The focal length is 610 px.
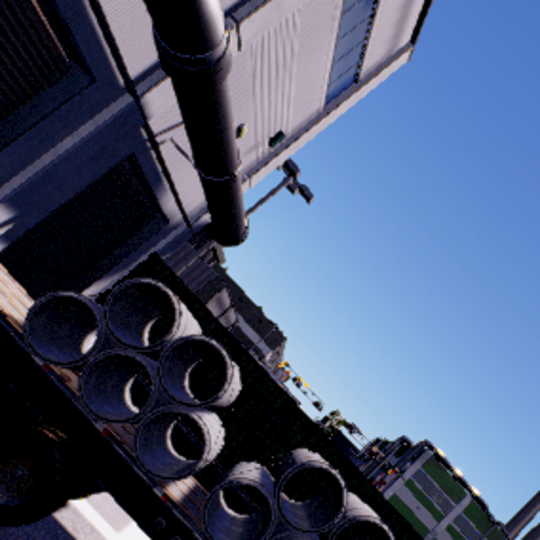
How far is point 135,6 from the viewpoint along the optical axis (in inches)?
440

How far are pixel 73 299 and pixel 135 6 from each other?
19.0 ft

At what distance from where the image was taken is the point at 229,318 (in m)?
54.1

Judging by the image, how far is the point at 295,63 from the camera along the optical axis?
1715cm

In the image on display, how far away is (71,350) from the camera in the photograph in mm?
8699

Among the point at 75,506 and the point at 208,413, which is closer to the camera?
the point at 208,413

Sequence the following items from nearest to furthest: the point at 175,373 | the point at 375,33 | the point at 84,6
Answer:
1. the point at 175,373
2. the point at 84,6
3. the point at 375,33

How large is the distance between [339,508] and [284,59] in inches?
492

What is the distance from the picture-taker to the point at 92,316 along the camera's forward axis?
876cm

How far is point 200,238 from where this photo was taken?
59467 millimetres

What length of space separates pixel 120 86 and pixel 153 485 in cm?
809

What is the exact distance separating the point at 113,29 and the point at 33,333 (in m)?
5.92

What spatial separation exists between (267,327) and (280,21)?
216ft

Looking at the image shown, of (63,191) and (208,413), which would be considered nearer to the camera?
(208,413)

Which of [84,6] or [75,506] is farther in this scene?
[84,6]

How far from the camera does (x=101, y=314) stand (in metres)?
7.40

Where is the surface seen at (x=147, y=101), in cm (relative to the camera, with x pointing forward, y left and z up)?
(1316, 223, 312)

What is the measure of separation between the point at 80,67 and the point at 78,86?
32 cm

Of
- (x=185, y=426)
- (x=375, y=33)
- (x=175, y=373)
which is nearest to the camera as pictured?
(x=175, y=373)

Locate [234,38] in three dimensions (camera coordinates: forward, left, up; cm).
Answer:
(1360, 55, 452)

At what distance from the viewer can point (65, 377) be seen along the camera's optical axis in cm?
740

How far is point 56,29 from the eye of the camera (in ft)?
36.1

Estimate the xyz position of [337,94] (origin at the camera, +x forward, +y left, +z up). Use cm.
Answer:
(2166, -246, 572)
